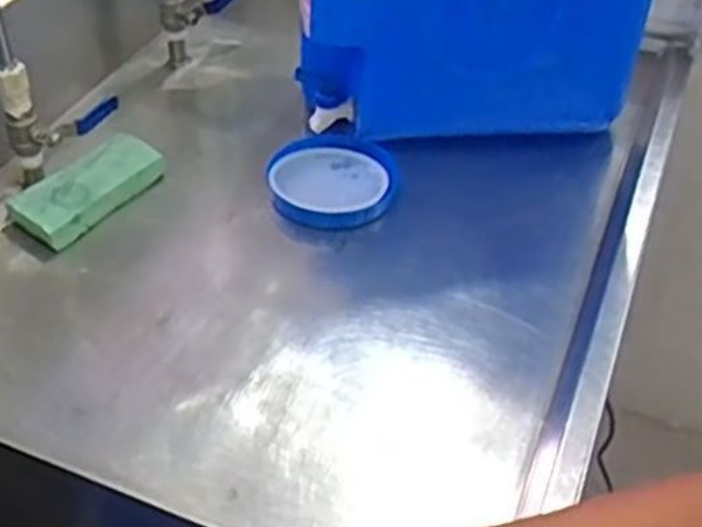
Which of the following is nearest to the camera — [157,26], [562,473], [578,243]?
[562,473]

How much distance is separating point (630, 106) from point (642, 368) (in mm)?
525

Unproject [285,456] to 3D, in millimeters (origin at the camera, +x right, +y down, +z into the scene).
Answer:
(-48, 137, 634)

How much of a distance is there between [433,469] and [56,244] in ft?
1.27

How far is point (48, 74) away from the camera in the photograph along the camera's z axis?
0.98 metres

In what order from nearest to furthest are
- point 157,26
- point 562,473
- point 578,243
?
1. point 562,473
2. point 578,243
3. point 157,26

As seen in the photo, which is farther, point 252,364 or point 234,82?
point 234,82

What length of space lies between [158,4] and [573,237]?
534mm

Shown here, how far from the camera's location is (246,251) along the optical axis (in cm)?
79.1

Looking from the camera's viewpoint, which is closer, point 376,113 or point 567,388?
point 567,388

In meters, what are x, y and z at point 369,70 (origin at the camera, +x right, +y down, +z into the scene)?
(0.016, -0.184, 0.860)

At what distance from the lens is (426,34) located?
824mm

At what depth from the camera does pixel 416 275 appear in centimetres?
79.3

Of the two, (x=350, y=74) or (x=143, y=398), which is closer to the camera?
(x=143, y=398)

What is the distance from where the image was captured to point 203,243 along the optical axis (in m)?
0.80

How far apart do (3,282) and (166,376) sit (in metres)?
0.18

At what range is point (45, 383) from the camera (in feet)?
2.25

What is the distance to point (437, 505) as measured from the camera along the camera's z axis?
0.62 m

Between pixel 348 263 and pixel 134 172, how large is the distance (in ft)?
0.74

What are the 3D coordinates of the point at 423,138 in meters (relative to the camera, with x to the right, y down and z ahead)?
(0.072, -0.126, 0.911)

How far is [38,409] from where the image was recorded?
664mm

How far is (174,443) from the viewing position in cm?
63.8

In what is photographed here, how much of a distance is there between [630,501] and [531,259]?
1.386 feet
